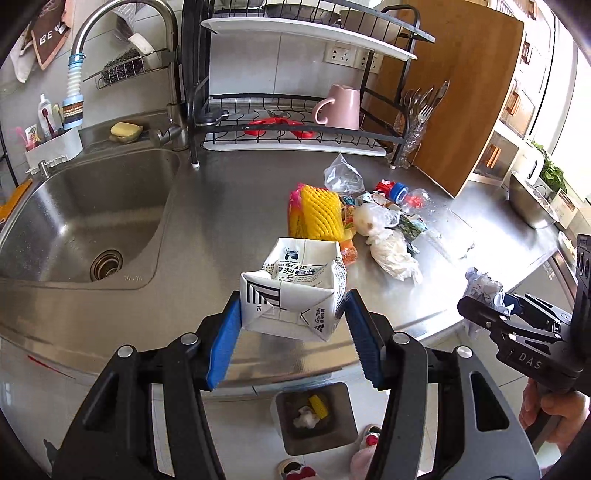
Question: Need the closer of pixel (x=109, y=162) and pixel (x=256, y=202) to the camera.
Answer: Pixel (x=256, y=202)

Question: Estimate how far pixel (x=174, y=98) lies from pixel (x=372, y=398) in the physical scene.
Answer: About 123.8cm

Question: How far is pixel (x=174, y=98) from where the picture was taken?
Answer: About 35.0cm

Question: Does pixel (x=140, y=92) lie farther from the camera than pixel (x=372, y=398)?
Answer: Nope

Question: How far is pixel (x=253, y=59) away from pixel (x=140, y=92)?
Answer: About 31.1cm

